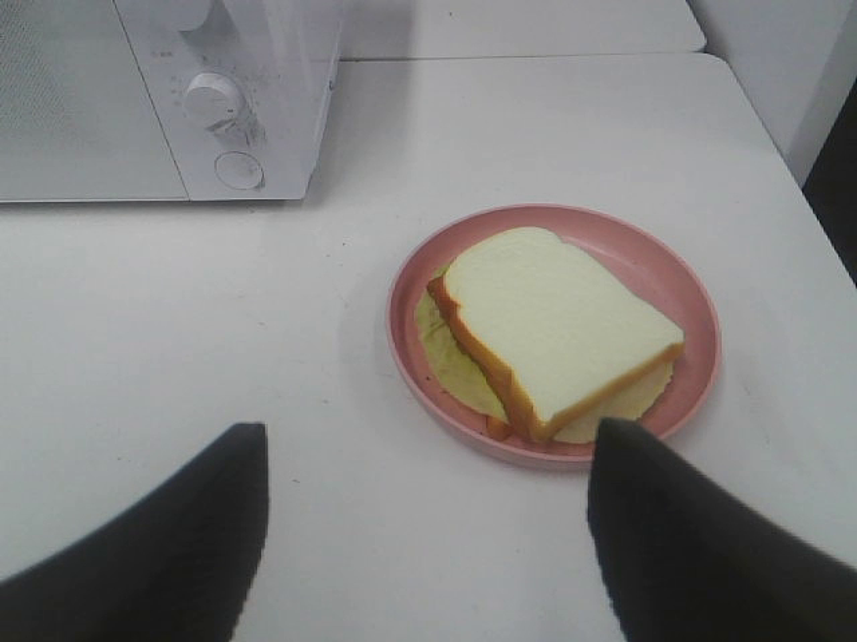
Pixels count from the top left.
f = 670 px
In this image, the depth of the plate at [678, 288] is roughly 45 centimetres.
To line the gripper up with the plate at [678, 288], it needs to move 17 centimetres to the right.
